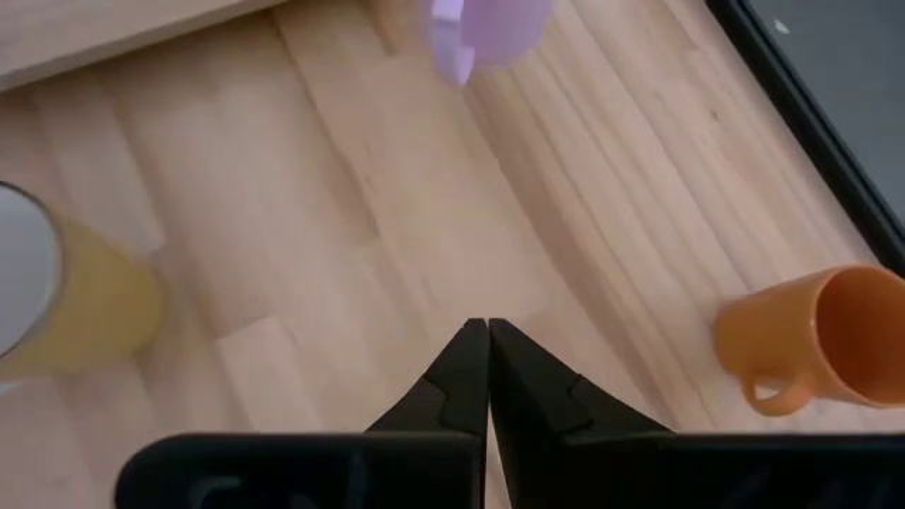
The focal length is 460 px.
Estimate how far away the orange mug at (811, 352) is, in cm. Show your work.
Real span ≈ 7.9 cm
Edges: (805, 276), (815, 398)
Apparent span = √((815 − 805)² + (398 − 276)²) = 122 px
Depth = focal length × real span ÷ apparent span = 460 × 7.9 ÷ 122 = 29.8 cm
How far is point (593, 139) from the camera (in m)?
0.395
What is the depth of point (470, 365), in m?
0.078
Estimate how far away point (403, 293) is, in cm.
34.0
